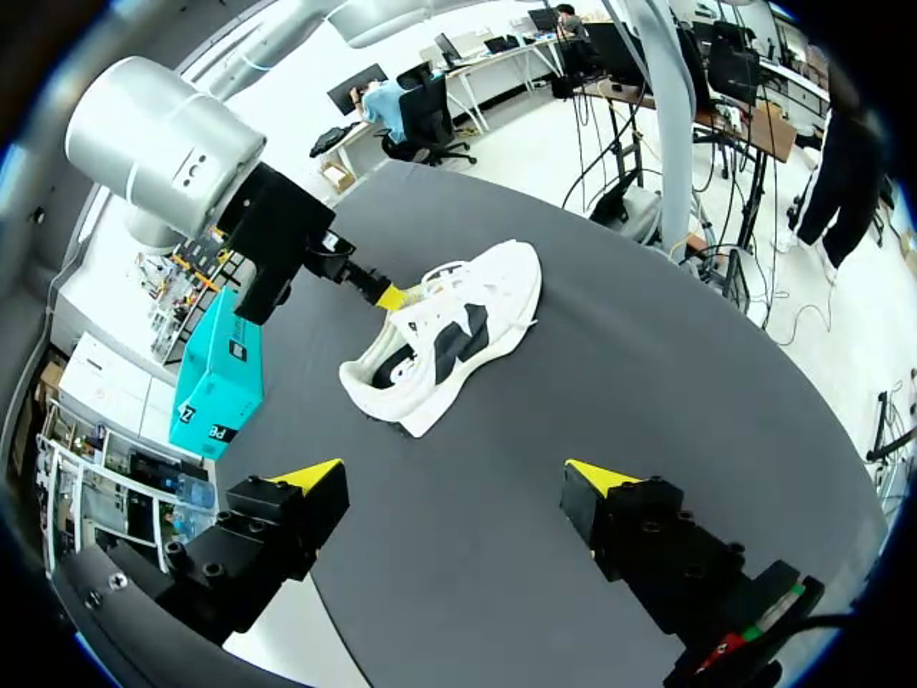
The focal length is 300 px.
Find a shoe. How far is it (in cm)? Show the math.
Location: (466, 316)
Opposite edges: (410, 290), (481, 365)
Apparent span = √((481 − 410)² + (365 − 290)²) = 103 px
Real span ≈ 12.1 cm
Depth = focal length × real span ÷ apparent span = 300 × 12.1 ÷ 103 = 35.2 cm
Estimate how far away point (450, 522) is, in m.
0.295
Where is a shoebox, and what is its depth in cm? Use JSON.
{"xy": [221, 383], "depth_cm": 48.9}
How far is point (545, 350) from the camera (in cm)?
34.3
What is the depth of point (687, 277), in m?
0.293
